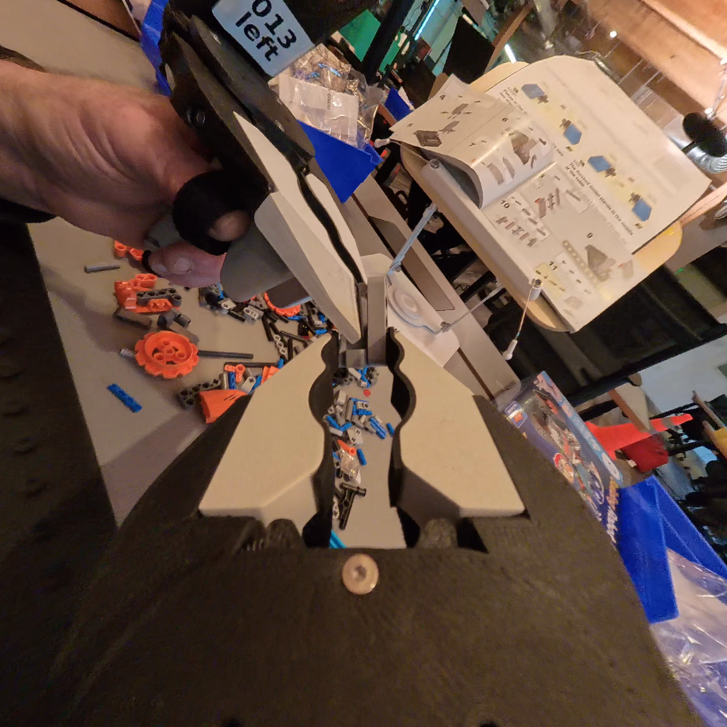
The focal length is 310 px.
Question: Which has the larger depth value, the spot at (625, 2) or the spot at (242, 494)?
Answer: The spot at (625, 2).

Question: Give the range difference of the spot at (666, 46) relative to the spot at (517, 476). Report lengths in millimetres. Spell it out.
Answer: Four thousand one hundred six millimetres.

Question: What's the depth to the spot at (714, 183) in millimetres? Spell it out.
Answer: Three thousand nine hundred ninety-six millimetres.

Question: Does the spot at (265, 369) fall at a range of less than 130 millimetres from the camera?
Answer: Nope.

